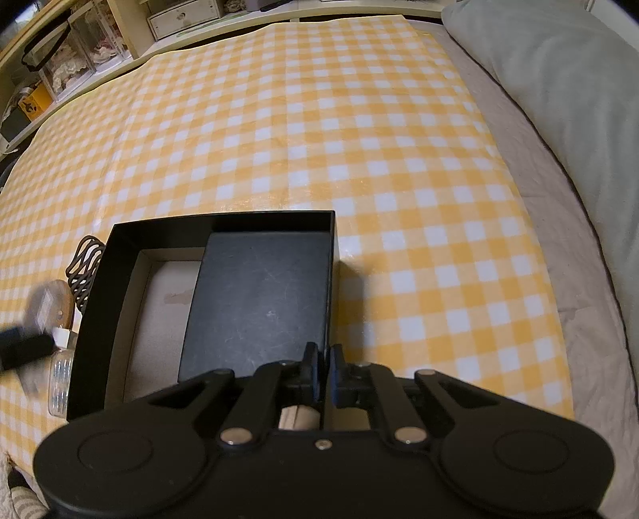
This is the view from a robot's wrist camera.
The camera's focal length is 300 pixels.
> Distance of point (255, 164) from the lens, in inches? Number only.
11.7
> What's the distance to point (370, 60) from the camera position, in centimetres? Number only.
35.2
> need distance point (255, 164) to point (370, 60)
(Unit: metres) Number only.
0.253
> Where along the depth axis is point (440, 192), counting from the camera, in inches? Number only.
10.4
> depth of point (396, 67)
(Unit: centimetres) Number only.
34.3
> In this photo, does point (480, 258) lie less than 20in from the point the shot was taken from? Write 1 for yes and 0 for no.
1
